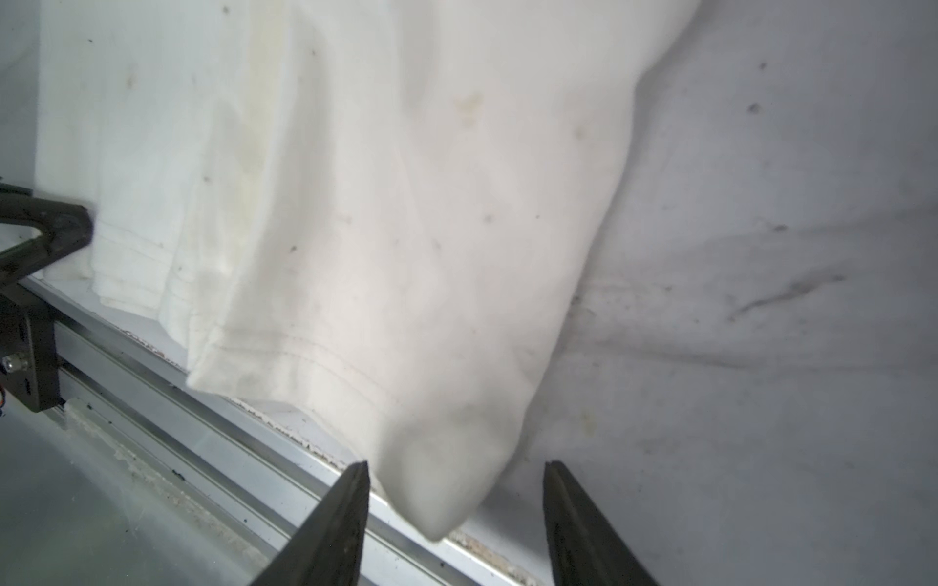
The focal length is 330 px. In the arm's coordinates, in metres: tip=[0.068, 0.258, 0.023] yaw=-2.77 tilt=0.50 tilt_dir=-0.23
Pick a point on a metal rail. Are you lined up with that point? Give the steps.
Metal rail: pixel (203, 436)
Where the gripper would land: (471, 446)
Error right in the image: about -0.145 m
Error up in the image: about -0.033 m (as if seen from straight overhead; perspective puts the point's pixel above the landing spot)
Image right, in the arm's axes = (cos(yaw), sin(yaw)) = (cos(-2.77), sin(-2.77)) = (-0.932, -0.363)
Image up, in the arm's axes = (-sin(yaw), cos(yaw)) = (0.363, -0.932)
Move = error right * image right + error up * image up = -0.145 * (-0.932, -0.363) + (-0.033) * (0.363, -0.932) = (0.123, 0.083) m
Target = tip + move = (0.068, 0.258) + (0.123, 0.083) = (0.191, 0.341) m
Distance to move = sqrt(0.123^2 + 0.083^2) = 0.148 m
Lined up (within 0.02 m)? 0.148 >= 0.02, so no
